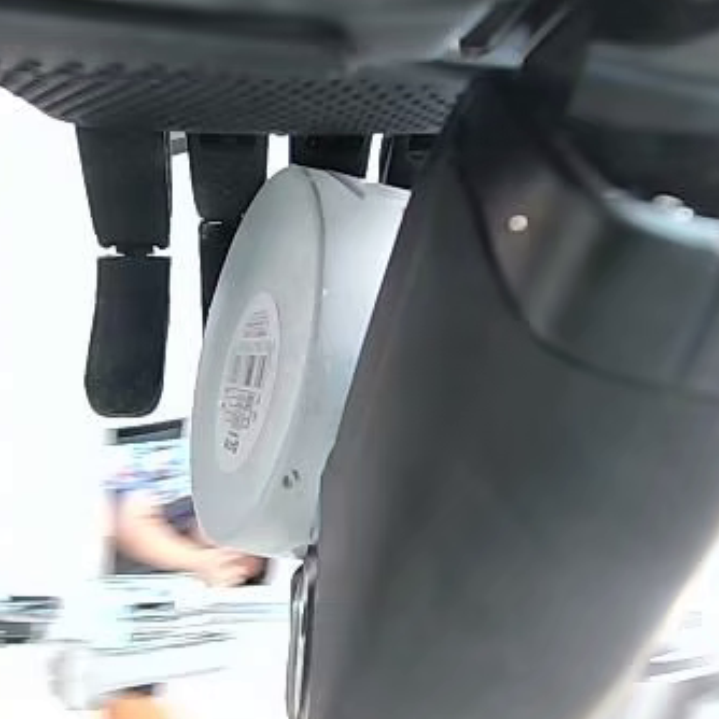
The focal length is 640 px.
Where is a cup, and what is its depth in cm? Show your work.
Location: (287, 354)
Edge pixels: (224, 546), (332, 173)
Size in the image = √((332 - 224)² + (546 - 173)²) = 388 px
Real size ≈ 6.3 cm
Distance = focal length · real size / size in the image = 640 · 6.3 / 388 = 10.4 cm
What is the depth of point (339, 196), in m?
0.10
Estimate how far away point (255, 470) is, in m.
0.10
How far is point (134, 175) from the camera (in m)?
0.13
